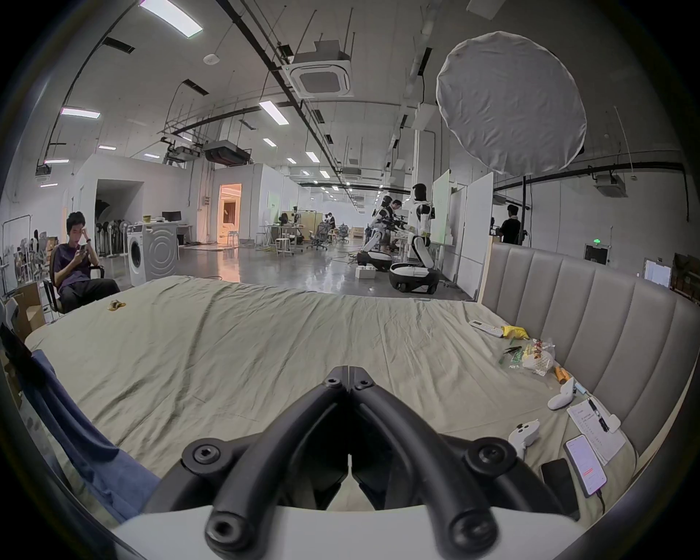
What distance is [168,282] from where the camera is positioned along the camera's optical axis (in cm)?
88.7

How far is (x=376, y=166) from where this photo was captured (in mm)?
7002

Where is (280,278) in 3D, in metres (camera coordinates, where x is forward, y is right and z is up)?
(3.184, -1.107, 0.027)

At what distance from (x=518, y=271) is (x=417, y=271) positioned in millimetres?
2001

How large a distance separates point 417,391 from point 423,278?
2.394 m

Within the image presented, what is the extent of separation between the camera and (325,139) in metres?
6.387

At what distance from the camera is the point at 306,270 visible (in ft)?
12.627

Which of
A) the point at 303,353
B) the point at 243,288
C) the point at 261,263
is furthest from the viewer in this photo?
the point at 261,263

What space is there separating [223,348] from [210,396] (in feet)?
0.585

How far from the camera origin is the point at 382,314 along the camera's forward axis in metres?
0.813

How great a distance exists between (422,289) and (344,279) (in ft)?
4.157

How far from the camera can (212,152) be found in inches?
191.67

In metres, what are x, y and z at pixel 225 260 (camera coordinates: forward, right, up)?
(4.207, -2.878, 0.451)

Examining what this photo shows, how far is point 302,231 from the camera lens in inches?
254.40

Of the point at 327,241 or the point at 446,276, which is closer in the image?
the point at 446,276

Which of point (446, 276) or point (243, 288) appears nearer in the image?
point (243, 288)

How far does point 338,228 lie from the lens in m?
6.820

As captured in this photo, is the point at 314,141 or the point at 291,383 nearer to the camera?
the point at 291,383

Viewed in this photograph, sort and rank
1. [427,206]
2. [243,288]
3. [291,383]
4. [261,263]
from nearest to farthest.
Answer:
[291,383]
[243,288]
[427,206]
[261,263]

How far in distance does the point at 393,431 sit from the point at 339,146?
8.451m

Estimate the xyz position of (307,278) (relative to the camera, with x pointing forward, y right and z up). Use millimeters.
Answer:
(3288, -695, 27)

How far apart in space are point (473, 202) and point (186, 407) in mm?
3448

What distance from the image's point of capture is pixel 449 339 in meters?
0.620
